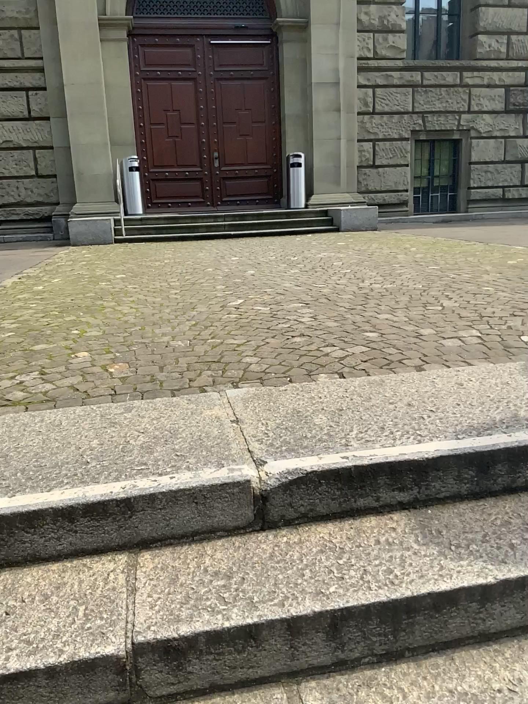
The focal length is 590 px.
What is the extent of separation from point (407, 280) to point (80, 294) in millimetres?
2491

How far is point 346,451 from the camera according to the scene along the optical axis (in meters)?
1.62

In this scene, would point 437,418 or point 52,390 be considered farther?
point 52,390

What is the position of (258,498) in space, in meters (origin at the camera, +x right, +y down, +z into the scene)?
(-0.01, 0.39, 1.47)

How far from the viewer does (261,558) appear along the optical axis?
1.40 metres

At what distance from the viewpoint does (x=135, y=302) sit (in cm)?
406

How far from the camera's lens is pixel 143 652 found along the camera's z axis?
114 cm

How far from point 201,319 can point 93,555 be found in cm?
213

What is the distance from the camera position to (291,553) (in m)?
1.41

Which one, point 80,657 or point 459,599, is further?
point 459,599

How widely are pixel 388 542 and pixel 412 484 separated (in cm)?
17

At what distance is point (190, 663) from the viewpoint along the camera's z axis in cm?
115

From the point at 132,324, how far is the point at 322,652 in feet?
8.11

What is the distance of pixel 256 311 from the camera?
3.62 m

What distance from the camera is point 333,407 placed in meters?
1.98

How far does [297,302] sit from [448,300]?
95 centimetres

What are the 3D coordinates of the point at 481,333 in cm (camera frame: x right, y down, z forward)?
(106, -6, 284)

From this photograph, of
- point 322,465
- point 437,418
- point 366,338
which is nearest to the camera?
point 322,465

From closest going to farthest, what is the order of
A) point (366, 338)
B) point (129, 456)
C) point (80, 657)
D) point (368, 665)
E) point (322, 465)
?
point (80, 657) < point (368, 665) < point (322, 465) < point (129, 456) < point (366, 338)

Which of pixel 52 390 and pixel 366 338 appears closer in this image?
pixel 52 390

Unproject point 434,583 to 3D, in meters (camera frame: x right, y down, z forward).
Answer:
(0.38, 0.52, 1.28)

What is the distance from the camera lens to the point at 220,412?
1952 millimetres

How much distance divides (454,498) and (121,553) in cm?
88
